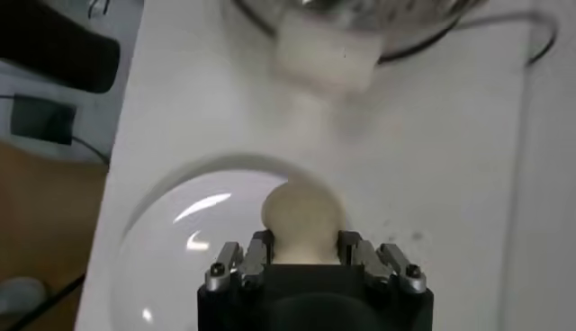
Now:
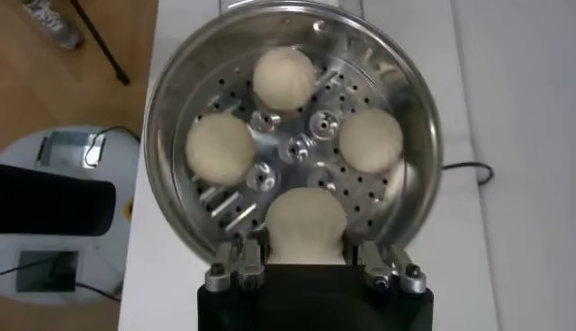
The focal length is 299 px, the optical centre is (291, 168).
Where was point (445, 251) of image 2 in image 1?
[476, 119]
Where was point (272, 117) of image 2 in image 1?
out of view
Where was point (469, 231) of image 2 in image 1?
[505, 105]
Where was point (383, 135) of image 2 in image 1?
out of view
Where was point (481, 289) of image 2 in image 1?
[503, 164]
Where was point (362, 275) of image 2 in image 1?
on the gripper
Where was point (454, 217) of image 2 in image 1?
[494, 87]
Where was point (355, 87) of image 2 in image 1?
out of view
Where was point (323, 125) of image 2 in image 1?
out of view
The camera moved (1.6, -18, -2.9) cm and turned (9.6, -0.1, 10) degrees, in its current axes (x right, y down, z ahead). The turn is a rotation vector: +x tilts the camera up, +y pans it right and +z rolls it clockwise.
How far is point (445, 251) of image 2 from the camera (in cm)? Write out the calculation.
Same point in image 1: (476, 119)
Lens distortion: small
Corrected for the turn = (476, 119) rotated by (-9.6, 0.1, -10) degrees = (466, 139)
Shift in y = 139 - 251 = -112 px
Pixels from centre = 139 - 168 = -29 px
Depth = (focal length * move down - pixels from centre * move ahead) / shift = (299 * (-18) - (-29) * (-2.9)) / (-112) = (-5382 - 84.1) / (-112) = -5466.1 / (-112) = 48.8 cm
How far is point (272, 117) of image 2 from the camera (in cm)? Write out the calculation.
Same point in image 1: out of view, so can't triangulate
Depth: about 36.8 cm
